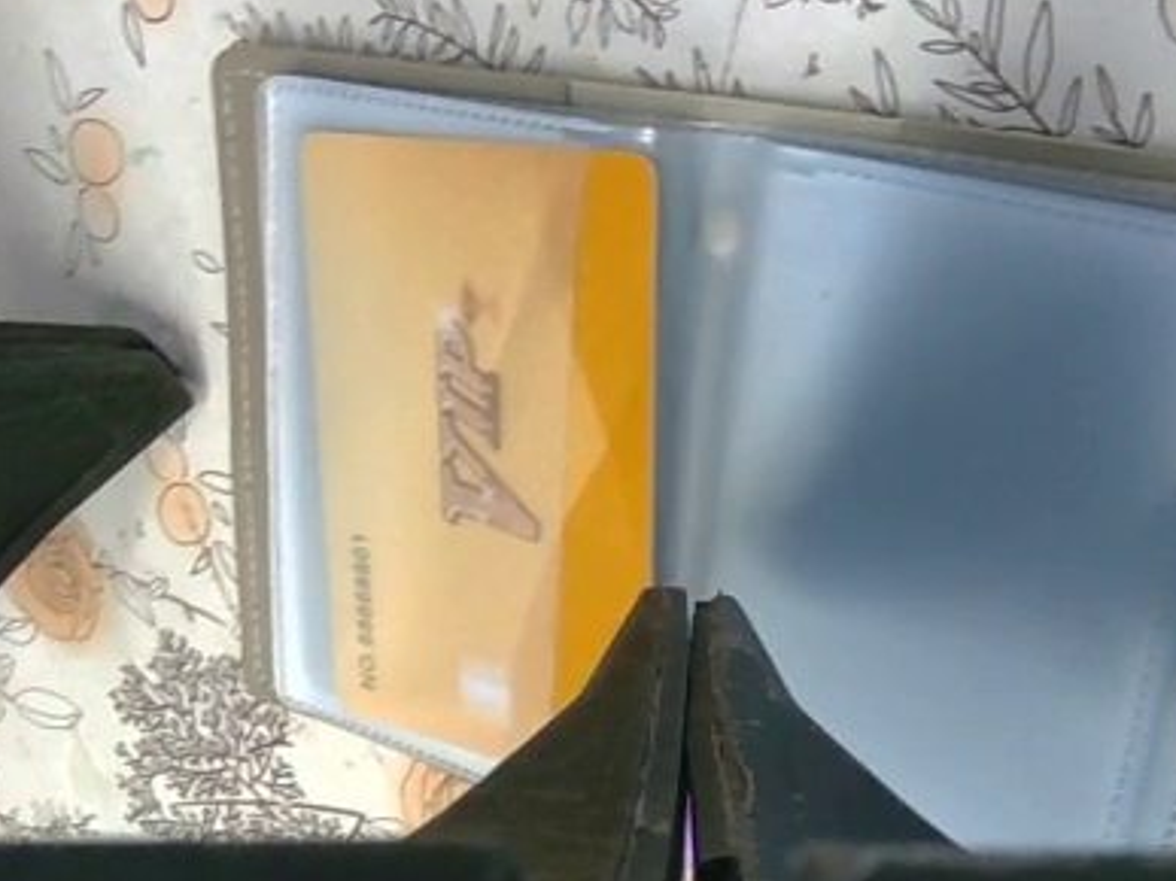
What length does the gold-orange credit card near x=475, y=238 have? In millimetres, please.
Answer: around 90mm
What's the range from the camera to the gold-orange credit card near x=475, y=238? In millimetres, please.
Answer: around 174mm
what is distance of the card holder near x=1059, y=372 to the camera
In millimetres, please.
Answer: around 145mm
